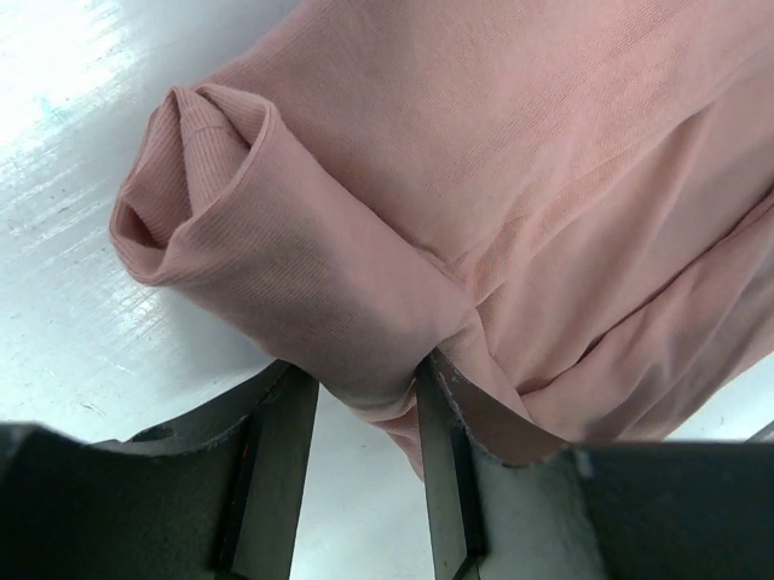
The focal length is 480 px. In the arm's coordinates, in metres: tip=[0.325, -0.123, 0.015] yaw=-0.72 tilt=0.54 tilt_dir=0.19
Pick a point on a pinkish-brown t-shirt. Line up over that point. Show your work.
Pinkish-brown t-shirt: at (544, 181)
Going straight down, the gripper lands at: (366, 349)
Offset right in the image ≈ 0.057 m
Offset up in the image ≈ 0.049 m
Image right, in the arm's axes = (cos(yaw), sin(yaw)) = (cos(-0.72), sin(-0.72)) = (0.752, -0.659)
Image up, in the arm's axes = (-sin(yaw), cos(yaw)) = (0.659, 0.752)
Move = offset right × image right + offset up × image up = 0.057 × (0.752, -0.659) + 0.049 × (0.659, 0.752) = (0.075, -0.001) m
Goal = tip + move = (0.325, -0.123) + (0.075, -0.001) = (0.400, -0.124) m
Length of the move = √(0.075² + (-0.001)²) = 0.075 m
Lined up before moving (within 0.02 m)? 0.075 ≥ 0.02, so no
